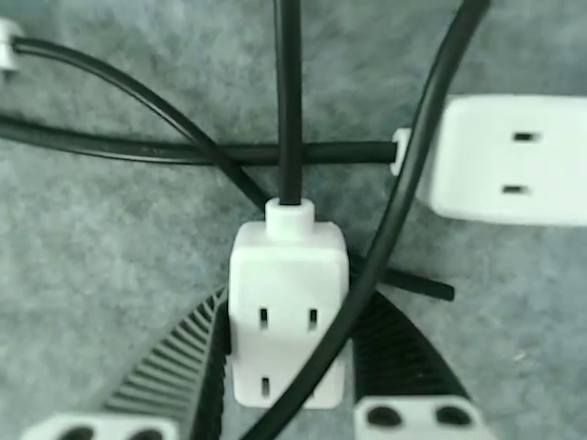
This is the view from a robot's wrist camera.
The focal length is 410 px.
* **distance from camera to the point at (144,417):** 7.4 centimeters
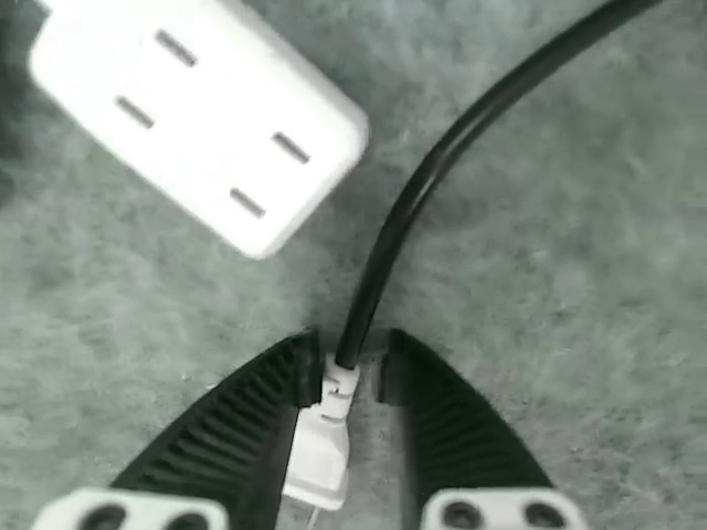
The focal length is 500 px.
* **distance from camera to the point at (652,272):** 11.1 centimeters
